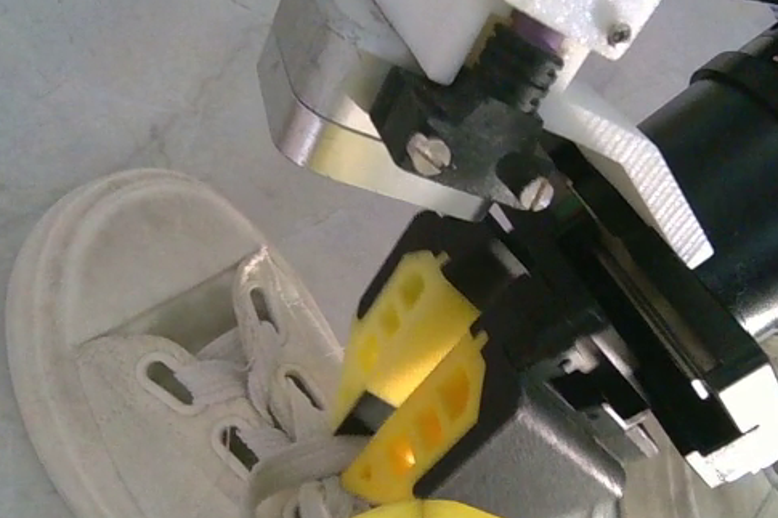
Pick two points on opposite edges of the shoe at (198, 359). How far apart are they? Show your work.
Actual span ~ 10.0 cm
Opposite edges: (34, 446), (312, 301)
Span in the image = sqrt((312 - 34)**2 + (446 - 301)**2) = 314 px
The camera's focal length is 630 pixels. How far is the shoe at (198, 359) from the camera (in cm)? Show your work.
Distance = focal length * actual span / span in the image = 630 * 10.0 / 314 = 20.1 cm
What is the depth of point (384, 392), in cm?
16.7
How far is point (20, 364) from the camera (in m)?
0.199
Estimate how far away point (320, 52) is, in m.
0.090
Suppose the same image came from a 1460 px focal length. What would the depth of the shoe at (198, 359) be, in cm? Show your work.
Distance = focal length * actual span / span in the image = 1460 * 10.0 / 314 = 46.5 cm
